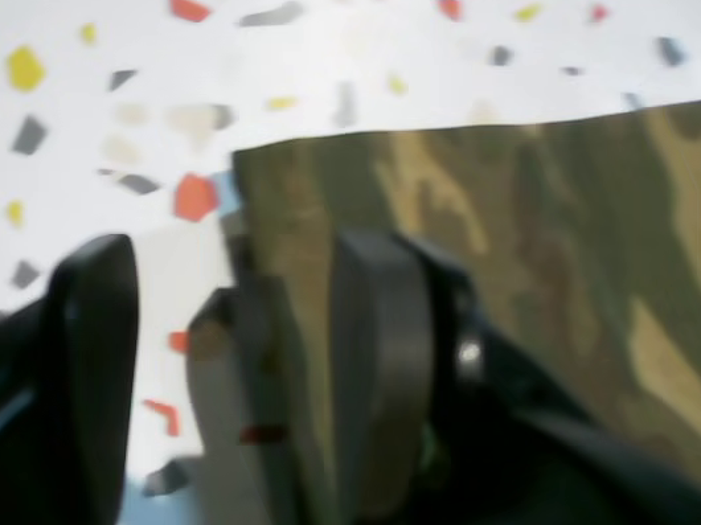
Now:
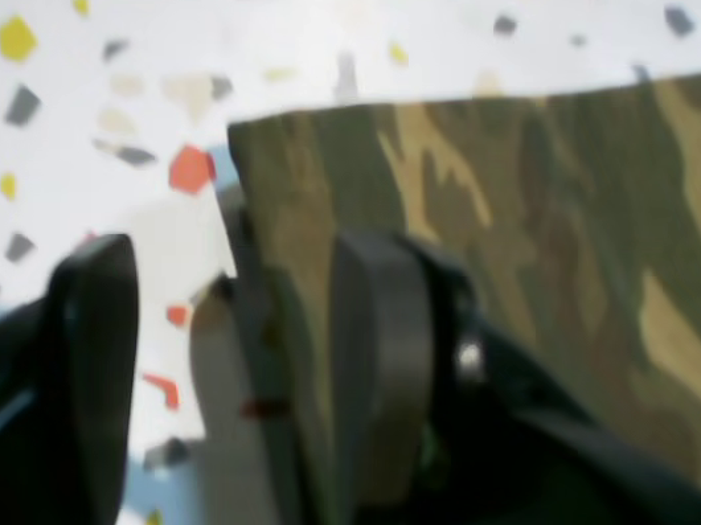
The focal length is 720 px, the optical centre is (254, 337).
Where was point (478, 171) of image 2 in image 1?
[473, 198]
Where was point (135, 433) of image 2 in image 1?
[134, 456]
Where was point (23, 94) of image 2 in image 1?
[30, 124]
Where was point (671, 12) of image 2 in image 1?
[663, 43]
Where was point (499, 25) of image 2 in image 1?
[495, 56]
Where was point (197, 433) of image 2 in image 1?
[196, 457]
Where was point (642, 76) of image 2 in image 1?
[633, 105]
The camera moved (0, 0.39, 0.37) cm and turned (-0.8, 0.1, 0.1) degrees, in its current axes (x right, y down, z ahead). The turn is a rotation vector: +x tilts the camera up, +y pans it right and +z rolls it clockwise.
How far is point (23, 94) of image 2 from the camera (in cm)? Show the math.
Match in image 1: (30, 124)
Lens distortion: small
With the camera's turn undone = (30, 124) rotated by (0.8, -0.1, -0.1) degrees = (27, 113)
Disparity in y = 113 - 94 = 19 px
Pixels from centre = 113 - 337 = -224 px
Depth = (focal length * move down - pixels from centre * move ahead) / disparity = (720 * 0.39 - (-224) * 0.37) / 19 = (280.8 - (-82.88)) / 19 = 363.68 / 19 = 19.1 cm
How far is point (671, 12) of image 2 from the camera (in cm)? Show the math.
Match in image 1: (663, 43)
Lens distortion: small
With the camera's turn undone = (663, 43) rotated by (0.8, -0.1, -0.1) degrees = (663, 31)
Disparity in y = 31 - 12 = 19 px
Pixels from centre = 31 - 337 = -306 px
Depth = (focal length * move down - pixels from centre * move ahead) / disparity = (720 * 0.39 - (-306) * 0.37) / 19 = (280.8 - (-113.22)) / 19 = 394.02 / 19 = 20.7 cm
